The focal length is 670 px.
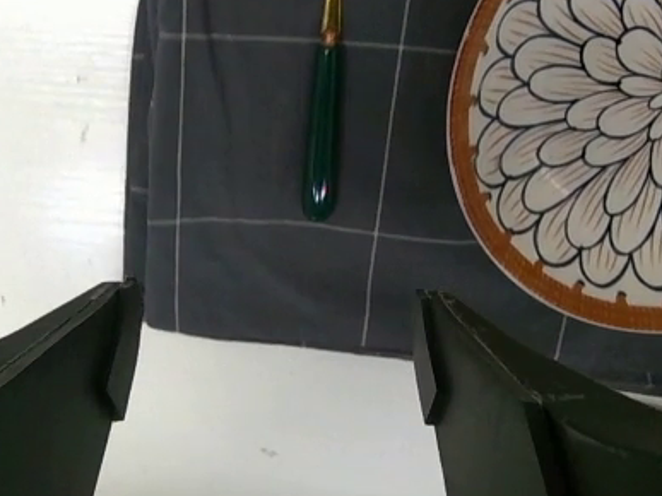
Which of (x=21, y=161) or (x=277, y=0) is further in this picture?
(x=21, y=161)

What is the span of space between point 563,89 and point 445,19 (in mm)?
59

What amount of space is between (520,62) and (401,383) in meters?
0.183

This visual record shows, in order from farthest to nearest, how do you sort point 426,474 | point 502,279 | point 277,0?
point 426,474 > point 502,279 > point 277,0

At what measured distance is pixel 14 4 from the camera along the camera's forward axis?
28.2 cm

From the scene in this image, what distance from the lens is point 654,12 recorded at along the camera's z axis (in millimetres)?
273

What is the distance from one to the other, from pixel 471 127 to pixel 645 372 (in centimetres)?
17.0

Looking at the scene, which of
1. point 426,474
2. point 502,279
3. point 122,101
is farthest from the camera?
point 426,474

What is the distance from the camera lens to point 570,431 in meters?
0.072

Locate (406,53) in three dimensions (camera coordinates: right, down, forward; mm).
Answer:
(32, -83, 287)

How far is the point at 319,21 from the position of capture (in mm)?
280

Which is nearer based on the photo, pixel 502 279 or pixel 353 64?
pixel 353 64

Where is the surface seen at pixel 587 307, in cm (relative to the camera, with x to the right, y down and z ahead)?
(11.5, 2.6, 30.8)

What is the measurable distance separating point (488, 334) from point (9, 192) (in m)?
0.283

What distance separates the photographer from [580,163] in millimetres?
303

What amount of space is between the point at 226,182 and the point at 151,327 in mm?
91

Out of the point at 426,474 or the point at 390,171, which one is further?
the point at 426,474

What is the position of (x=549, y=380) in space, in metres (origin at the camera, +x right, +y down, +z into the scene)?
(0.030, 0.018, 0.094)

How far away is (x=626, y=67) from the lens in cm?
28.4

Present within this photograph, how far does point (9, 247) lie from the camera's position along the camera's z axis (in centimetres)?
33.9

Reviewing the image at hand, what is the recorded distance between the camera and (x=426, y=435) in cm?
39.2

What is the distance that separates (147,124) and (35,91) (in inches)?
2.16

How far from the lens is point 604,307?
310mm
